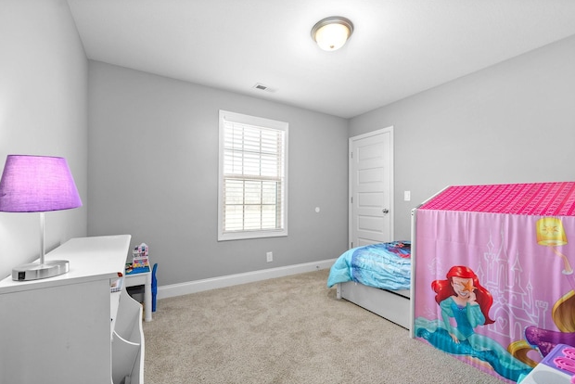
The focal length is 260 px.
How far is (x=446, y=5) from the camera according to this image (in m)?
1.90

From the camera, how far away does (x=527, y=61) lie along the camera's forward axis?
252 centimetres

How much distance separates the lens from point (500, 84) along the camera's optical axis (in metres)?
2.70

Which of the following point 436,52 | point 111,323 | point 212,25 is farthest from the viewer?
point 436,52

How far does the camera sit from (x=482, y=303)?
168 centimetres

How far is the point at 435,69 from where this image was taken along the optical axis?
283cm

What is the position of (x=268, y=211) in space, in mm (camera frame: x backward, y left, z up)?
(-3691, 270, -272)

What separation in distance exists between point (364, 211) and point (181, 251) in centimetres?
274

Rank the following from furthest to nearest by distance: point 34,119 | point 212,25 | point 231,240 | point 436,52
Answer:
point 231,240, point 436,52, point 212,25, point 34,119

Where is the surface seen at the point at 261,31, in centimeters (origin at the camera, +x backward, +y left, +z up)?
(-218, 22, 133)

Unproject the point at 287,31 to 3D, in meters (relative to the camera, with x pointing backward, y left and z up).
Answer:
(-2.17, 0.00, 1.32)

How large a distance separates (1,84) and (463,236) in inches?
101

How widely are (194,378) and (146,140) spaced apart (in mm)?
2332

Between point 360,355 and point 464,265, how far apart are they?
0.94m

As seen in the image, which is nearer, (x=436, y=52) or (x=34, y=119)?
(x=34, y=119)

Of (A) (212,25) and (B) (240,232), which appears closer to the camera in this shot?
(A) (212,25)

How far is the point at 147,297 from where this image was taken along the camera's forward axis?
2.32 m

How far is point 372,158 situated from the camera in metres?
4.06

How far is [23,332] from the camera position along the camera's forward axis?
2.85 ft

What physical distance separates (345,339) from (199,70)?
9.65ft

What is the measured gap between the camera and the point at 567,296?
4.51 feet

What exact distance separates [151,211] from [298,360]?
2129 millimetres

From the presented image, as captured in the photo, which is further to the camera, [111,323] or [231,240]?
[231,240]
